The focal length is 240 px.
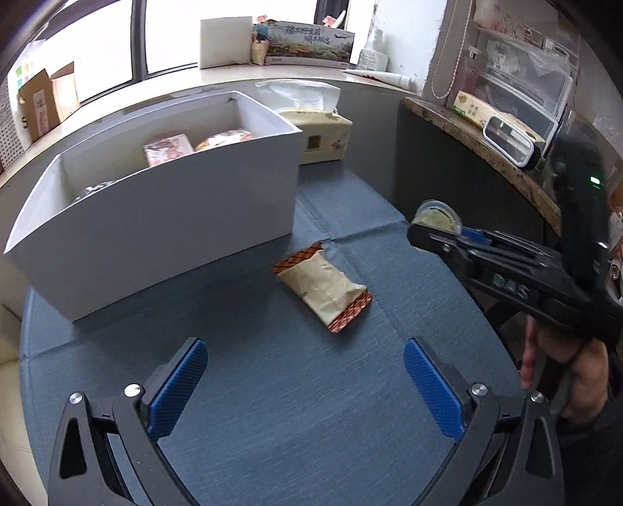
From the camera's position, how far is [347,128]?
1.096 feet

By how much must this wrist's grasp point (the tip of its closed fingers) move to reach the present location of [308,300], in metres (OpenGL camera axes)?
(0.001, 0.009, -0.074)

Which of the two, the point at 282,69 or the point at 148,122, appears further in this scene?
the point at 282,69

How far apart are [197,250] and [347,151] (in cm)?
47.9

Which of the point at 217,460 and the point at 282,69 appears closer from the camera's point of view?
the point at 217,460

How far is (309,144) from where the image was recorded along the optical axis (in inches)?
13.00

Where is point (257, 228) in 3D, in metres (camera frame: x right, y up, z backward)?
(-0.049, 0.041, -0.232)

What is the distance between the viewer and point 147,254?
17.5 cm

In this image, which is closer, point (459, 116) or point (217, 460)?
point (217, 460)

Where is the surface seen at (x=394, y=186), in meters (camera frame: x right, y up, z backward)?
(0.294, 0.283, -0.741)

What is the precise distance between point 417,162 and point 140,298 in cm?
82.8

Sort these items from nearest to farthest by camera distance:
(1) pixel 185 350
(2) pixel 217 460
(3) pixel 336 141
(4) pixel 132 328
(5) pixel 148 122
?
1. (1) pixel 185 350
2. (2) pixel 217 460
3. (4) pixel 132 328
4. (5) pixel 148 122
5. (3) pixel 336 141

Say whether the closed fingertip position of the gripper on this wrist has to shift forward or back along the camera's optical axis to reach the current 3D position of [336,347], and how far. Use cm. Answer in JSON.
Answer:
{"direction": "forward", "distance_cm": 6.5}

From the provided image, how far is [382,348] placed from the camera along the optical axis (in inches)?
7.79

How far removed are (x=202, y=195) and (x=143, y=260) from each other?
81mm

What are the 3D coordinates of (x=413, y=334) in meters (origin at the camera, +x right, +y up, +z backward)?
(0.102, -0.062, -0.208)

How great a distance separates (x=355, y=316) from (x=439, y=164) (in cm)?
82.0

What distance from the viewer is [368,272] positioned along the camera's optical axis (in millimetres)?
247

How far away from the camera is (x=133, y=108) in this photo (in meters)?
0.24

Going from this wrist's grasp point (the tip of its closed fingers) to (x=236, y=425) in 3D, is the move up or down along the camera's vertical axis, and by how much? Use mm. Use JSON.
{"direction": "down", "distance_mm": 82}

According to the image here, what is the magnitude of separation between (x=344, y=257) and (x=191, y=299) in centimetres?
16.1

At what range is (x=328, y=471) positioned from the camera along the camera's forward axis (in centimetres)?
13.2

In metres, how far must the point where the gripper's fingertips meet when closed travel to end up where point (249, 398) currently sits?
0.08

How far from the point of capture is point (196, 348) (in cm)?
9.6

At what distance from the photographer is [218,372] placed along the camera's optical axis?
0.559ft

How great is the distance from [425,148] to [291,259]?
2.307 ft

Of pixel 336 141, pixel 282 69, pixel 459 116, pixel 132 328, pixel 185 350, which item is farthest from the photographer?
pixel 459 116
